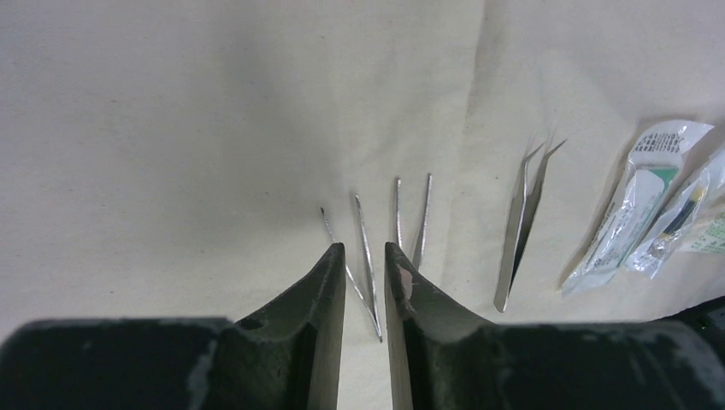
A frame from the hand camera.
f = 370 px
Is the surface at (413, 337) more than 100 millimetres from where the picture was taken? No
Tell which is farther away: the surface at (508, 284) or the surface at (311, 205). The surface at (508, 284)
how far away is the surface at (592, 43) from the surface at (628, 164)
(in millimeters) Around 85 millimetres
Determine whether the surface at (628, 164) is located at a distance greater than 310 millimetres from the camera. No
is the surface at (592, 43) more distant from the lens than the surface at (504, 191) No
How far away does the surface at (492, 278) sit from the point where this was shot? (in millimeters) Around 222 millimetres
